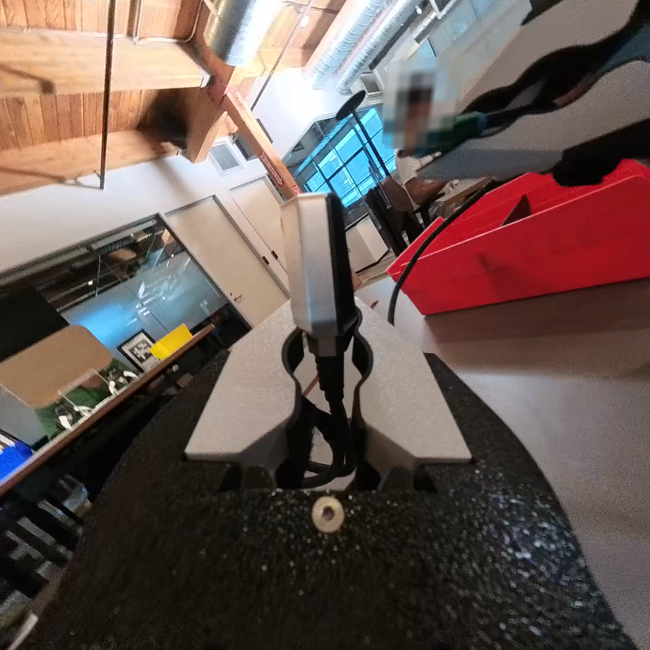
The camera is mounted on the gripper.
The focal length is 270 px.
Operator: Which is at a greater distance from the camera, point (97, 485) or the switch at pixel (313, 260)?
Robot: Point (97, 485).
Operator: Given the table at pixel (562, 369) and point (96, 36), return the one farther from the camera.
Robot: Point (96, 36).
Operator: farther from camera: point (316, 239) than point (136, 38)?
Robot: Nope.
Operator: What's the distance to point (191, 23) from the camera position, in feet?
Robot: Roughly 9.5 feet.
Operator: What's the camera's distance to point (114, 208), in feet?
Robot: Roughly 11.2 feet.
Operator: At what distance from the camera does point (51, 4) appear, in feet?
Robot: Roughly 6.8 feet.
